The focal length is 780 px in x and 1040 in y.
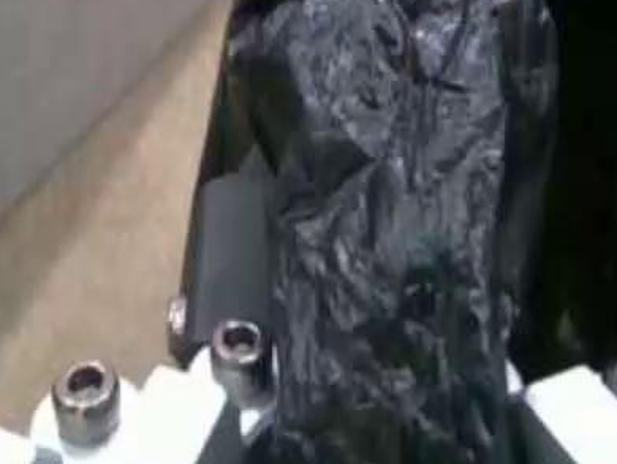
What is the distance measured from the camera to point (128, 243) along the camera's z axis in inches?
23.44

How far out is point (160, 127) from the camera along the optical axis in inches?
26.69

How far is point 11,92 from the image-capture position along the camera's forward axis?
21.34 inches

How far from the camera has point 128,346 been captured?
1.775 ft

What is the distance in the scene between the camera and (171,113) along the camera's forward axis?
0.69 m

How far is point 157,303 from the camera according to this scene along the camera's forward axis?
1.857 feet

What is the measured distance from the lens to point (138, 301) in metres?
0.56

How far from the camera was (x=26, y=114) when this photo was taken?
22.37 inches

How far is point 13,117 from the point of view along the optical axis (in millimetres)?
555
